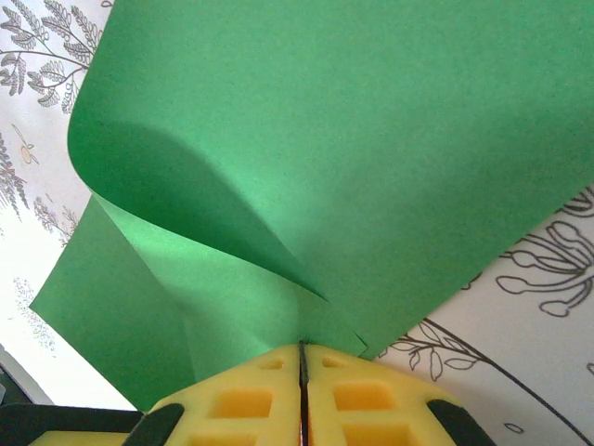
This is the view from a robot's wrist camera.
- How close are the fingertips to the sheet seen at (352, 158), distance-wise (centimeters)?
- roughly 5.5 centimeters
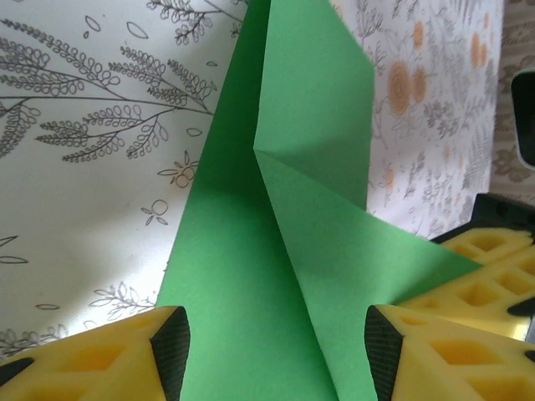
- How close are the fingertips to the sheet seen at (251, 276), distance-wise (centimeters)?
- roughly 4.7 centimeters
